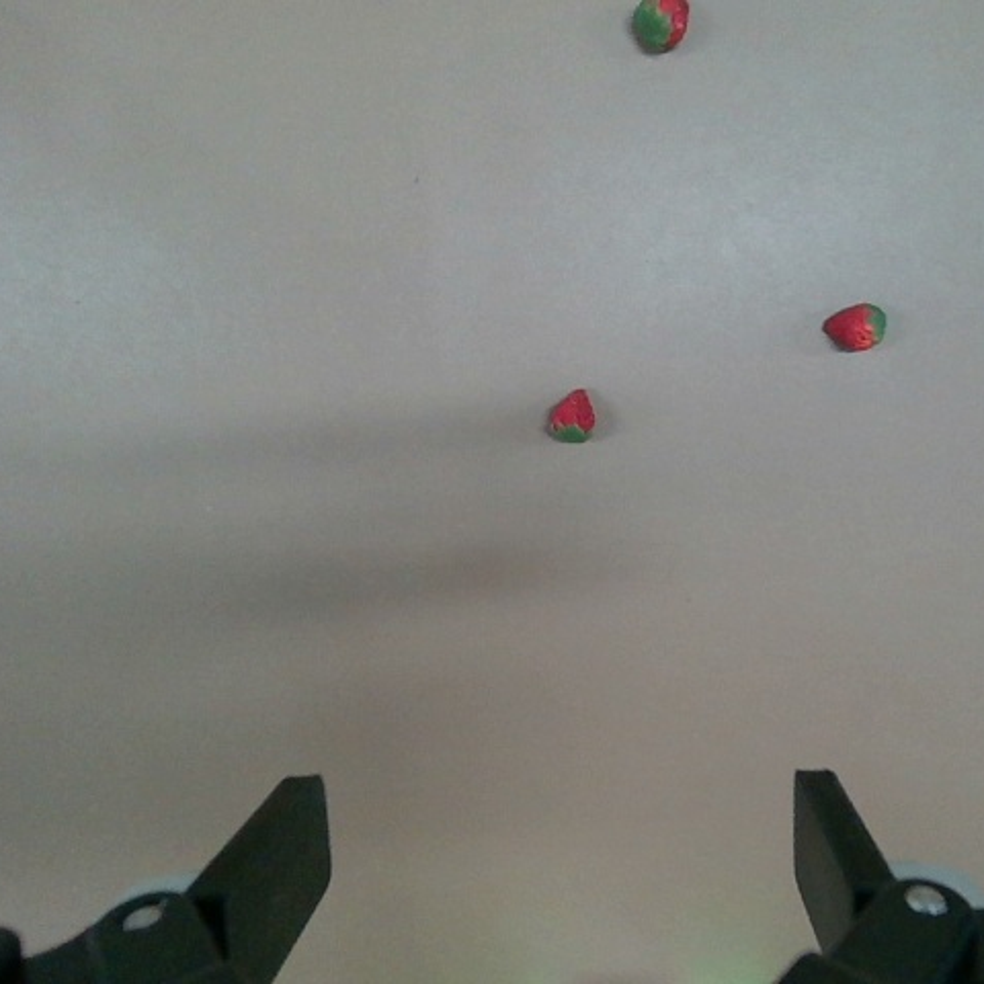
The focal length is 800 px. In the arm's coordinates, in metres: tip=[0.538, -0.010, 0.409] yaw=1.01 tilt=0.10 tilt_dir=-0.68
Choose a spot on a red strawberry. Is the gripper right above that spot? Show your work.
Red strawberry: at (575, 415)
Spot straight below the gripper: (599, 456)
Gap right in the picture ≈ -0.016 m
Gap up in the picture ≈ 0.033 m
Picture right, in the arm's axes = (cos(yaw), sin(yaw)) = (cos(1.01), sin(1.01)) = (0.532, 0.847)
Picture up, in the arm's axes = (-sin(yaw), cos(yaw)) = (-0.847, 0.532)
Move = gap right · picture right + gap up · picture up = -0.016 · (0.532, 0.847) + 0.033 · (-0.847, 0.532) = (-0.036, 0.004) m
Goal = tip + move = (0.538, -0.010) + (-0.036, 0.004) = (0.502, -0.006) m
Length of the move = √((-0.036)² + 0.004²) = 0.036 m
Lined up (within 0.02 m)? 0.036 ≥ 0.02, so no
